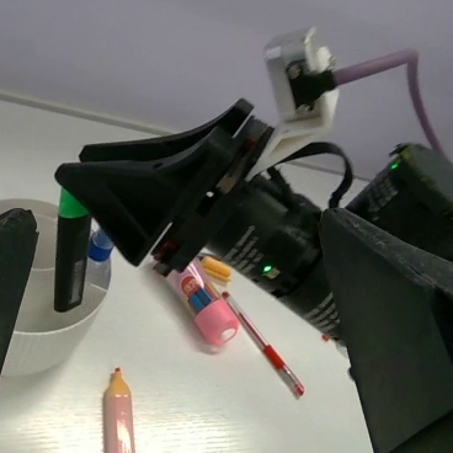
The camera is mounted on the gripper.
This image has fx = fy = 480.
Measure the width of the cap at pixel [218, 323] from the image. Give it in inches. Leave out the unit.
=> 1.6
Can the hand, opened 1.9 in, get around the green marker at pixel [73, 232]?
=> yes
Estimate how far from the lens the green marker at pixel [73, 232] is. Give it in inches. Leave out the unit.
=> 12.3
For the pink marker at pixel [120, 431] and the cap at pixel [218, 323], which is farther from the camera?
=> cap
